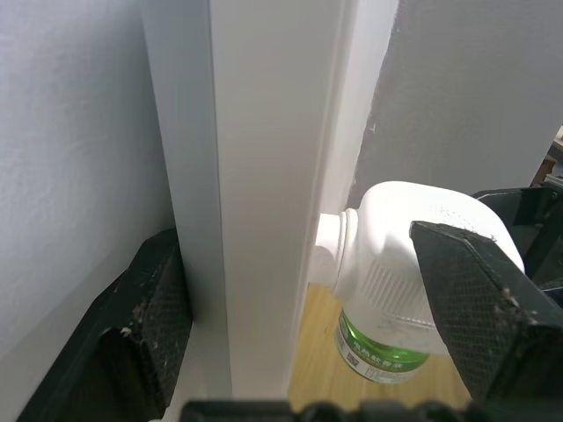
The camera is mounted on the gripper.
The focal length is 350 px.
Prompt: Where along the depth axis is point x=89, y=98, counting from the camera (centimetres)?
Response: Looks like 7.1 centimetres.

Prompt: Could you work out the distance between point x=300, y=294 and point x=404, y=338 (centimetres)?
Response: It's about 5.3 centimetres.

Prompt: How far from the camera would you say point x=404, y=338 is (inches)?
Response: The camera is 4.6 inches from point x=404, y=338.

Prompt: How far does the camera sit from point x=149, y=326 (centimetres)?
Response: 6.3 centimetres or so.

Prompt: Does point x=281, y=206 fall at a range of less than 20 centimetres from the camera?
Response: yep

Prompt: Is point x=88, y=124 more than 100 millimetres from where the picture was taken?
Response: nope

